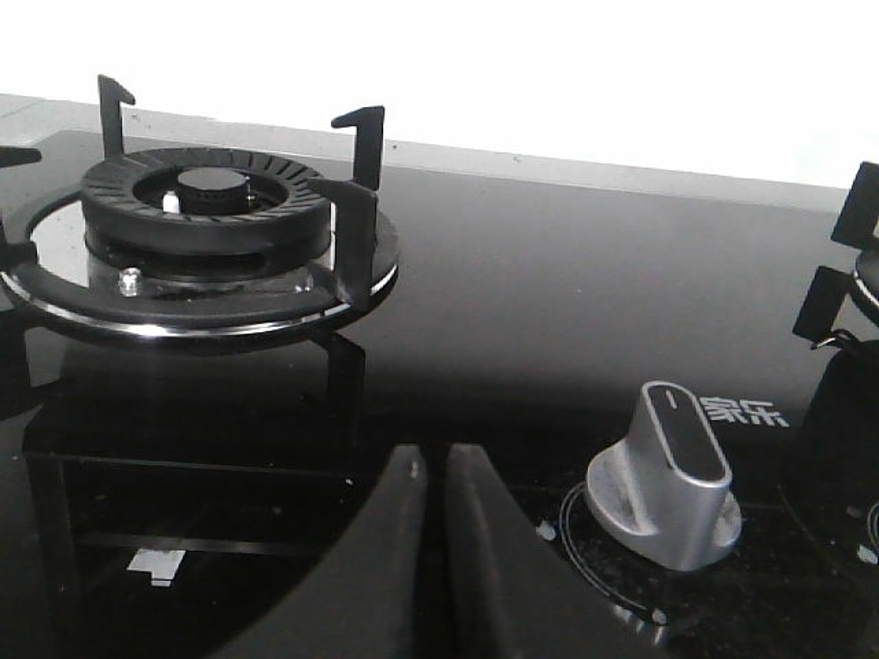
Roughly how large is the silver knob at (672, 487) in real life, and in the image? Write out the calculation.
Real size ≈ 3.9 cm
Edge pixels: (630, 550), (712, 430)
Apparent size = sqrt((712 - 630)^2 + (550 - 430)^2) = 145 px
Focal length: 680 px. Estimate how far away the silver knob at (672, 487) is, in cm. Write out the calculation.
Distance from the camera = focal length * real size / apparent size = 680 * 3.9 / 145 = 18.3 cm
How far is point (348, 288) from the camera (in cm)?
27.7
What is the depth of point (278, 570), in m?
0.172
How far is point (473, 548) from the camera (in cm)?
8.2
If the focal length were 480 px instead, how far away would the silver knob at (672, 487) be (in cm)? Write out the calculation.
Distance from the camera = focal length * real size / apparent size = 480 * 3.9 / 145 = 12.9 cm
